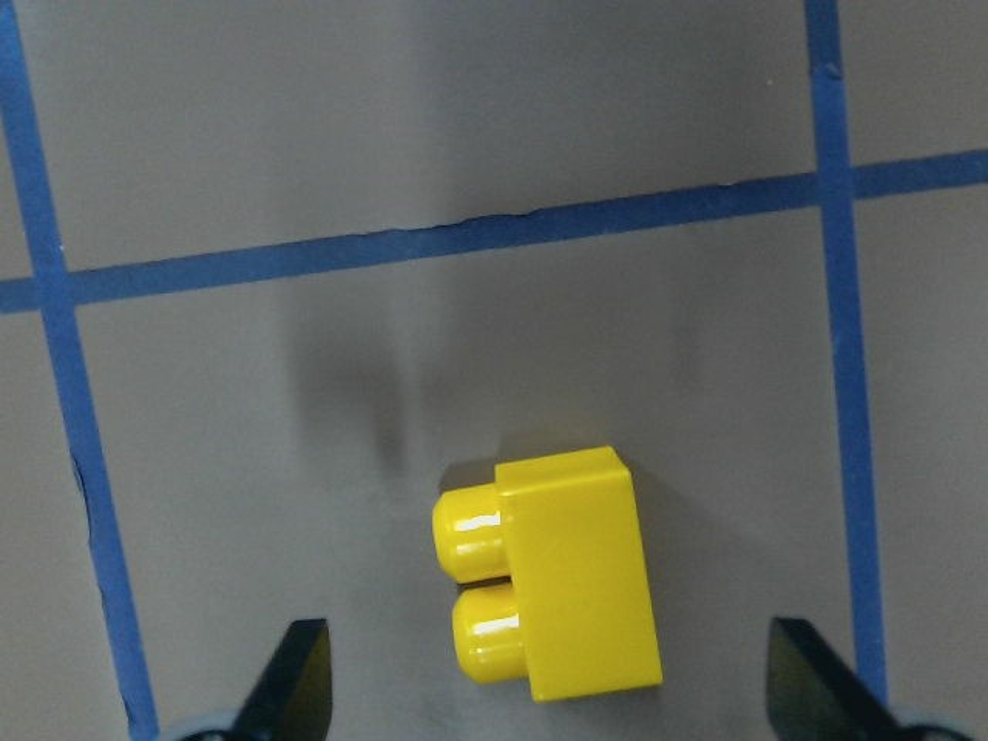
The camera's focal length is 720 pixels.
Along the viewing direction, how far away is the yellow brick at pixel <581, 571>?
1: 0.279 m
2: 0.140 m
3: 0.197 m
3
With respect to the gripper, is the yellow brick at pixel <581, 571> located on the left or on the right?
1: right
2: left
1
